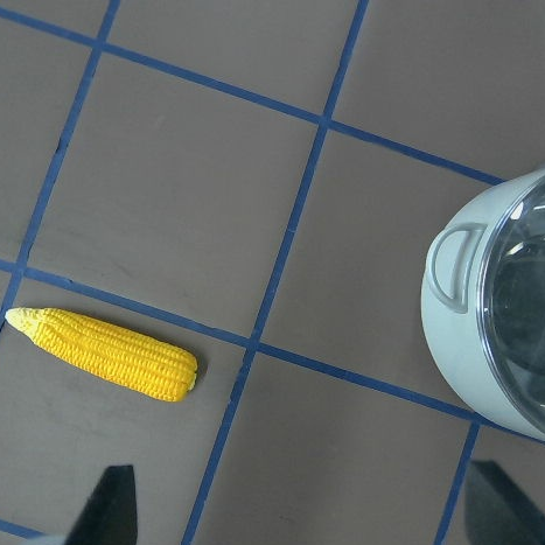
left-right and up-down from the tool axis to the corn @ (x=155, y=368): Left 10.1 cm and down 5.4 cm.
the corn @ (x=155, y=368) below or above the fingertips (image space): Above.
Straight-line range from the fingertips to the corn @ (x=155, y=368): 34.0 cm.
